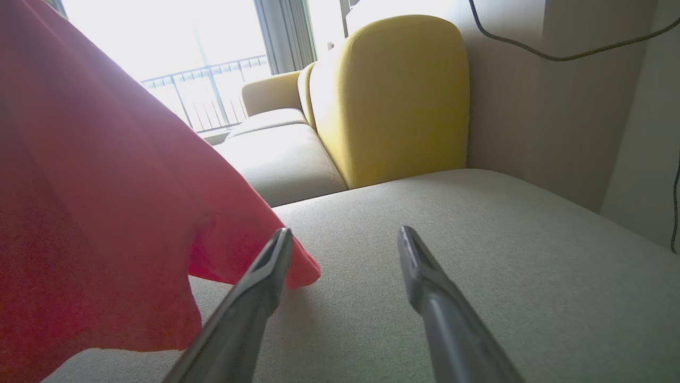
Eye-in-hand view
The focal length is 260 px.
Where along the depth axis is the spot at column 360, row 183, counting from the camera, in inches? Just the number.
25.8
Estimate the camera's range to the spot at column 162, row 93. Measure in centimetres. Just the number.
294.3
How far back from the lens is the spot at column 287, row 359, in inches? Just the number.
8.7
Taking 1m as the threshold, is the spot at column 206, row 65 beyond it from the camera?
yes
